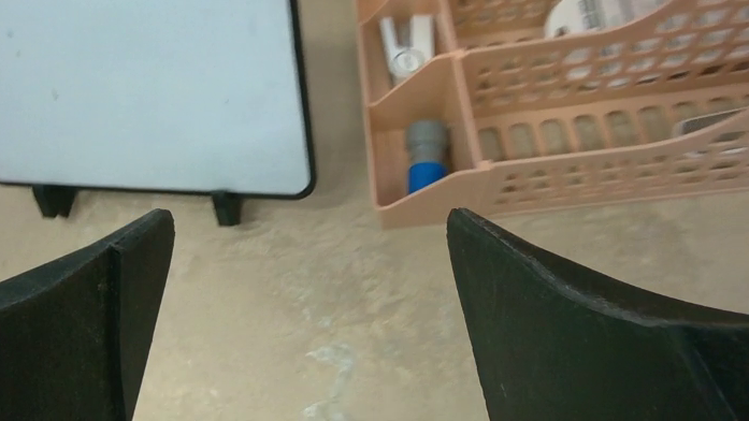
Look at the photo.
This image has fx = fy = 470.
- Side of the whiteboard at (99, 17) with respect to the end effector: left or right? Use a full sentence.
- To bring the tool in line with the whiteboard at (99, 17), nudge it left.
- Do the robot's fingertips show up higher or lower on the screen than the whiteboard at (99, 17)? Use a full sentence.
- The robot's fingertips are lower in the photo.
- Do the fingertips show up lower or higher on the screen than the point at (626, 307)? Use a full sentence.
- The fingertips are higher in the shot.
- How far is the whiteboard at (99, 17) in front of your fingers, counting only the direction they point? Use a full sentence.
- Moving straight along its axis, the tool tip reaches the level of the whiteboard at (99, 17) after 18.0 centimetres.
